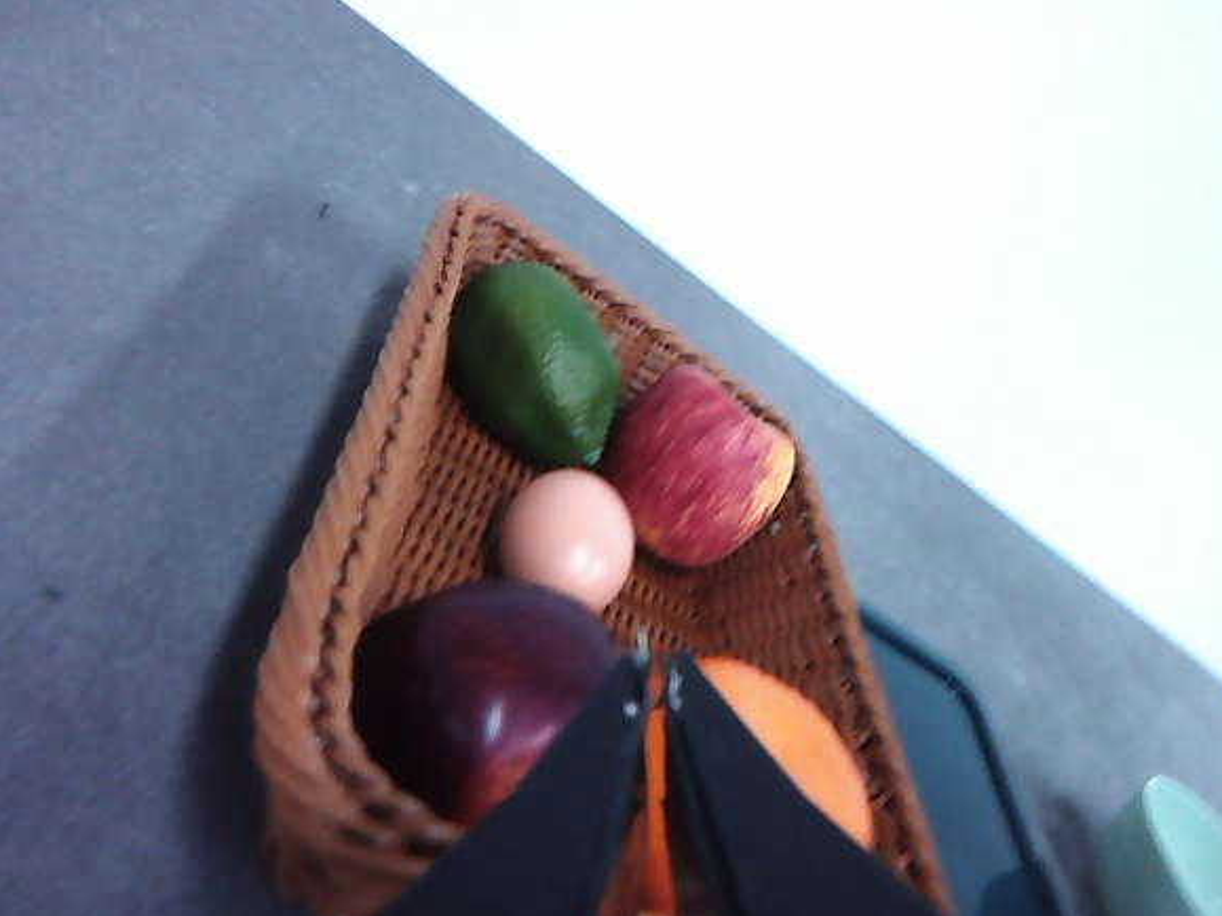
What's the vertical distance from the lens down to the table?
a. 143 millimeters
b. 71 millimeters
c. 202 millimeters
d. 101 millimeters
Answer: c. 202 millimeters
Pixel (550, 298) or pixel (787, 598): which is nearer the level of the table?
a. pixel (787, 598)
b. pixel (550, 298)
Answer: a. pixel (787, 598)
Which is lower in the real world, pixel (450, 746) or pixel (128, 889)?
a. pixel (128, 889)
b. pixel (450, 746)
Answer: a. pixel (128, 889)
